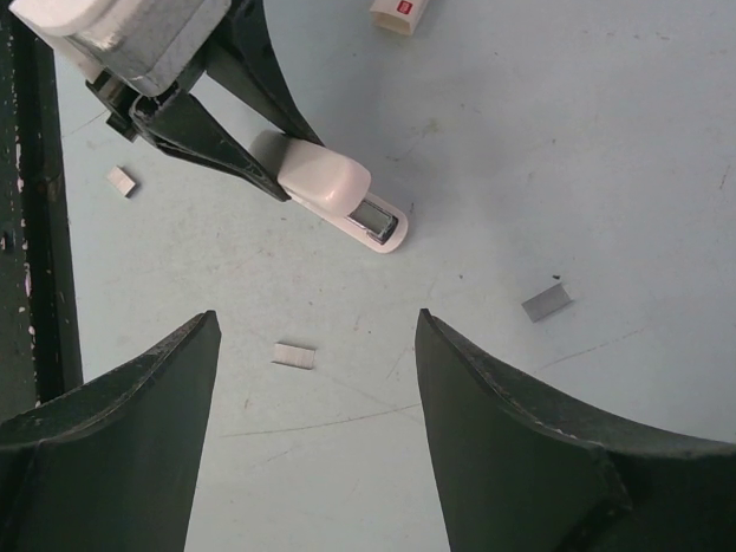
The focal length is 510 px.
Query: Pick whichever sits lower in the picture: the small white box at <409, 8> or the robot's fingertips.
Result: the robot's fingertips
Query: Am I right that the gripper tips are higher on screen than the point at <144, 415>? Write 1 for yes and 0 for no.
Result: 1
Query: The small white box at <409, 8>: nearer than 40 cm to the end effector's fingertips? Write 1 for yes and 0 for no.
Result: 1
